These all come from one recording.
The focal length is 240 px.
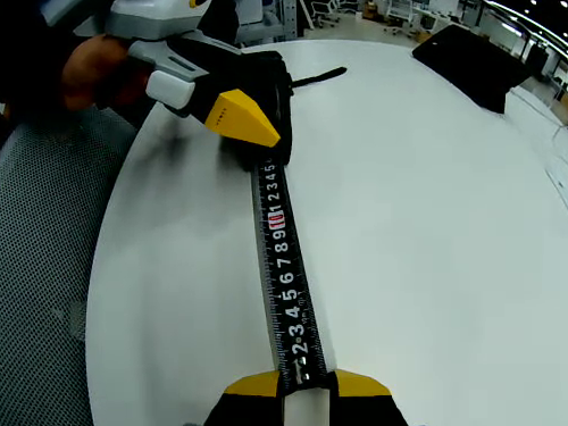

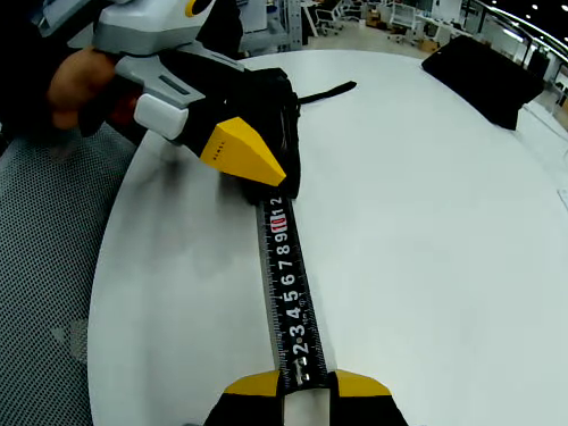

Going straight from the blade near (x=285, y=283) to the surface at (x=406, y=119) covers 23.5 cm.
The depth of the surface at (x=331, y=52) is 40.9 cm.
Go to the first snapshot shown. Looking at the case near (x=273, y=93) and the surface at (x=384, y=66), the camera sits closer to the case near (x=273, y=93).
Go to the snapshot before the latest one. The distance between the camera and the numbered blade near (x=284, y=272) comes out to 12.3 cm.
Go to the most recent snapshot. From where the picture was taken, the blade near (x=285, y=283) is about 12.0 cm away.
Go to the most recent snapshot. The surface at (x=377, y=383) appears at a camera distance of 7.3 cm.
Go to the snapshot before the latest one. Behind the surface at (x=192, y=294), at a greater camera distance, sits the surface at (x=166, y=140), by 10.9 cm.
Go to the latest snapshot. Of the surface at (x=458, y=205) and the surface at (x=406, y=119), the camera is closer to the surface at (x=458, y=205).
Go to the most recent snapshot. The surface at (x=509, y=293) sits 11.5 cm from the camera.
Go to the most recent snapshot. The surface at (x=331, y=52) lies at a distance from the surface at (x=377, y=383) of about 52.6 cm.
